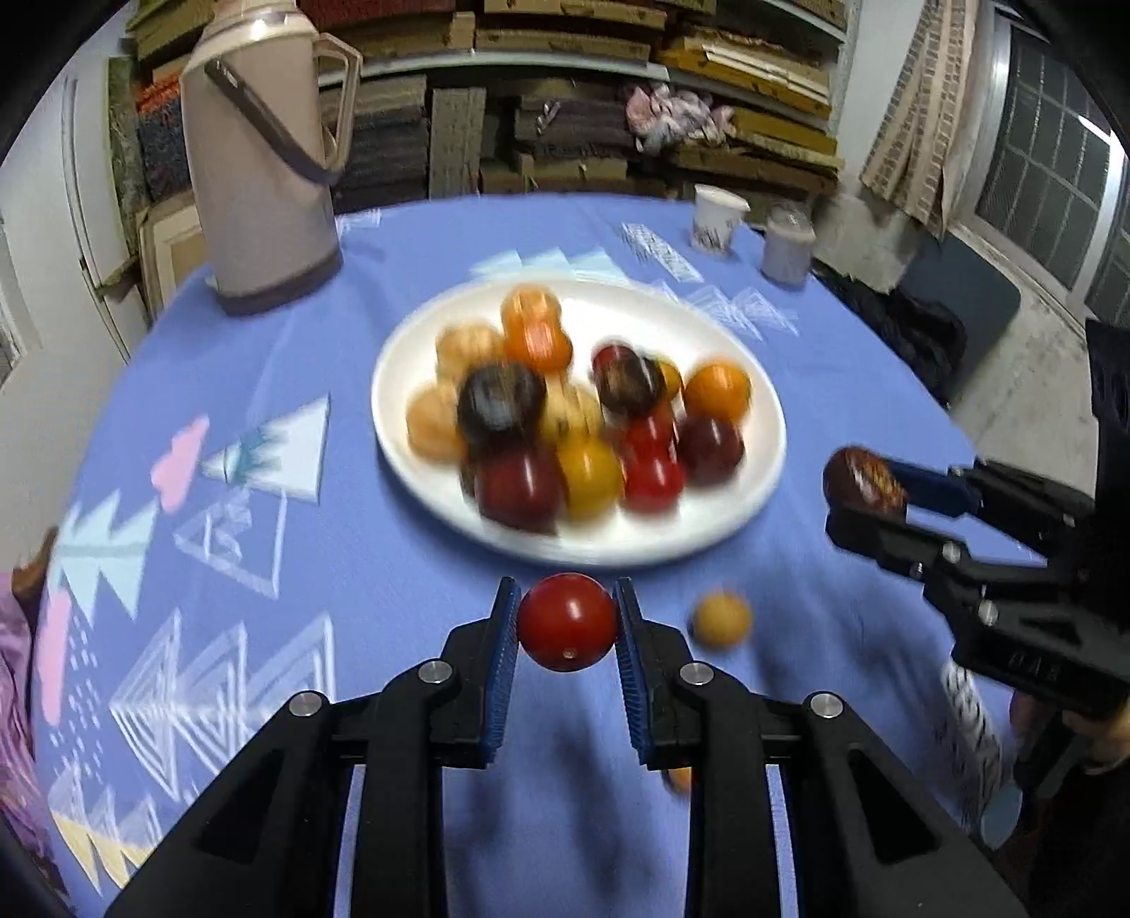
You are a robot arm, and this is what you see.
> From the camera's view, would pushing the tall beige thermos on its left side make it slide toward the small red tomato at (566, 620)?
Yes
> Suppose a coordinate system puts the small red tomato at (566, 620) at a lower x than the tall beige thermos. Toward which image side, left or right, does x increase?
Left
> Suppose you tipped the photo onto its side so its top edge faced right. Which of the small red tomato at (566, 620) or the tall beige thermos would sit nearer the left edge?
The small red tomato
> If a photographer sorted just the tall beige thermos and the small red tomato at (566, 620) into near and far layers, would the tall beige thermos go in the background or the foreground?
The background
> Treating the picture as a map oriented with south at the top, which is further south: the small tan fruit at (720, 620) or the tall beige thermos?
The tall beige thermos
